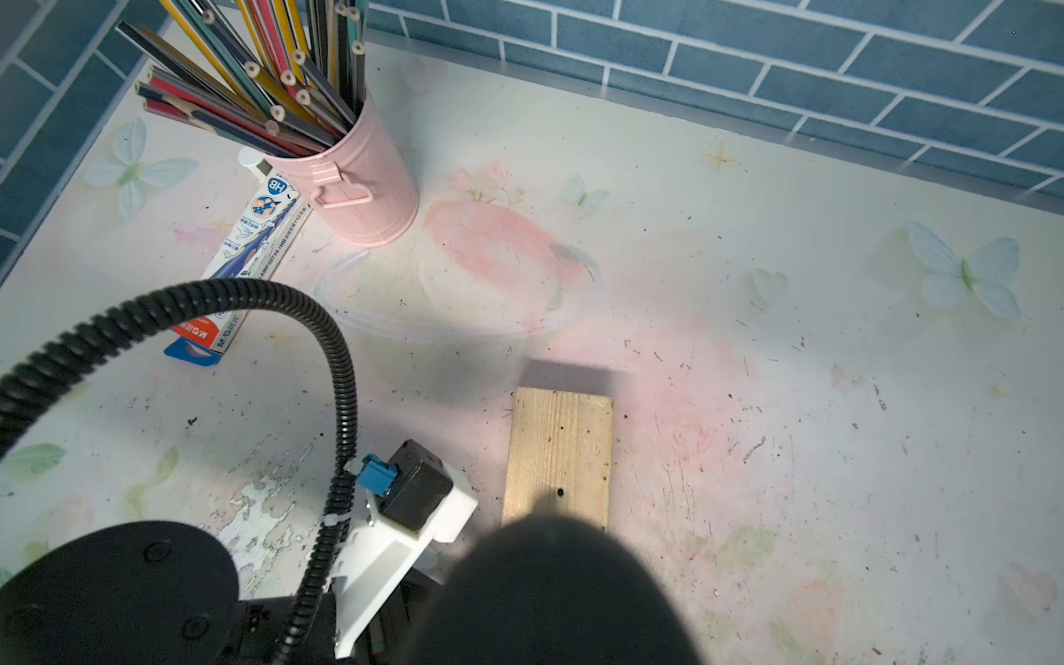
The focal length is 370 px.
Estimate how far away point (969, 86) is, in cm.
33.6
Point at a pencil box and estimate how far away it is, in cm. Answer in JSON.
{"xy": [271, 220], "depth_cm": 37.0}
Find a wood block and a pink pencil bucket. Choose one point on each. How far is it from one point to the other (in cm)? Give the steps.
Wood block: pixel (563, 423), depth ≈ 29.6 cm
Pink pencil bucket: pixel (356, 183), depth ≈ 29.2 cm
Gap in the image plane ≈ 23.9 cm
Depth gap = 29.6 − 29.2 = 0.4 cm
Distance = √(gap in the image plane² + depth gap²) = √(23.9² + 0.4²) = 23.9 cm
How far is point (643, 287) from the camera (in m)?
0.364
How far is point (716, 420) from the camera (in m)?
0.334
